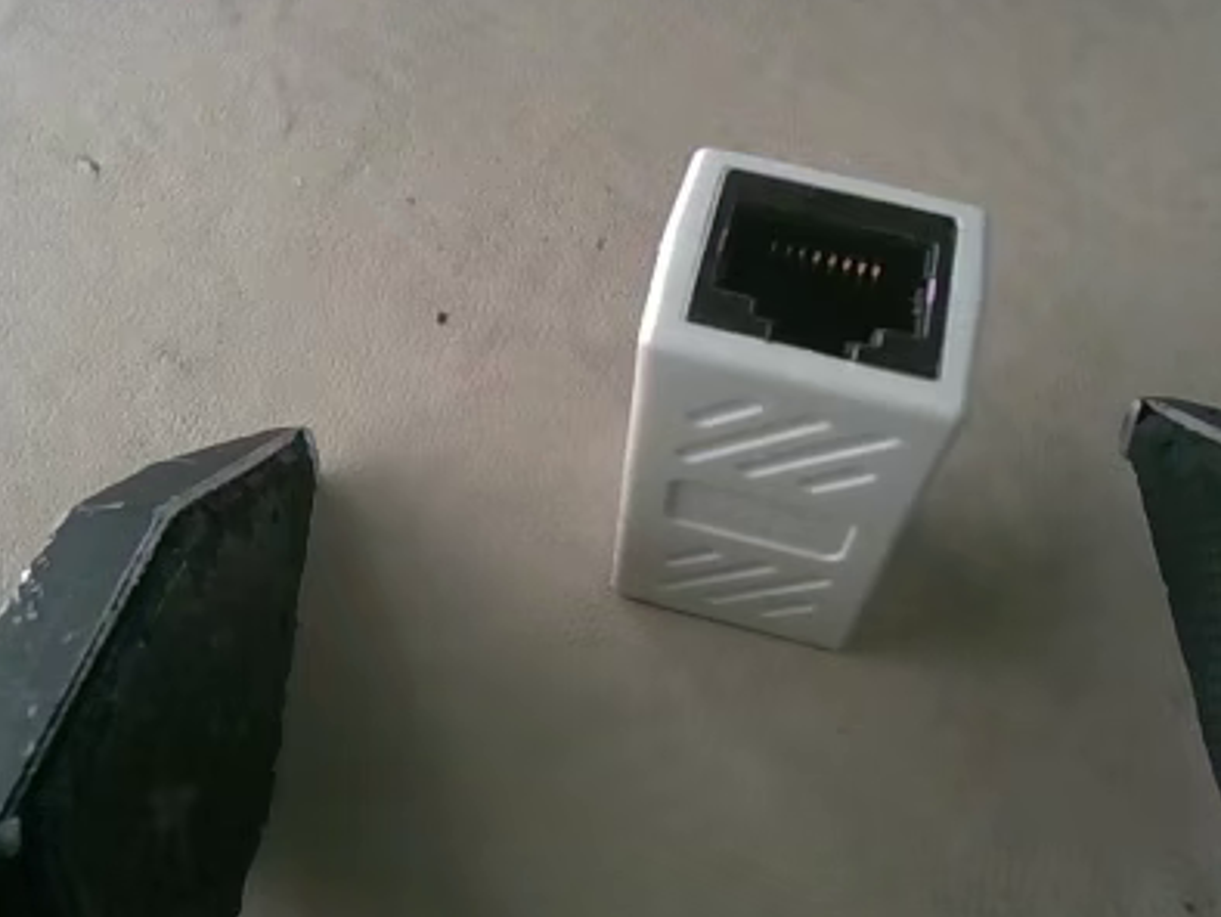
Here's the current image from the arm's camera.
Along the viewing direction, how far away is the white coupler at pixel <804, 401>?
3.0 inches

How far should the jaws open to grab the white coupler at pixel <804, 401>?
0.8 inches

